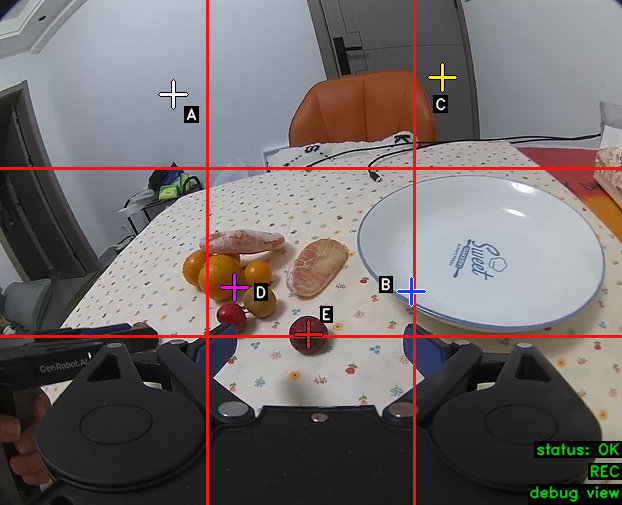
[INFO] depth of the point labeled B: 0.20 meters
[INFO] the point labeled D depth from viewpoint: 0.25 meters
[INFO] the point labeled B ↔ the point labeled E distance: 0.08 meters
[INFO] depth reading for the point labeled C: 1.34 meters
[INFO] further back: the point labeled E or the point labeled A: the point labeled A
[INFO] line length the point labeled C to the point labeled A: 1.68 meters
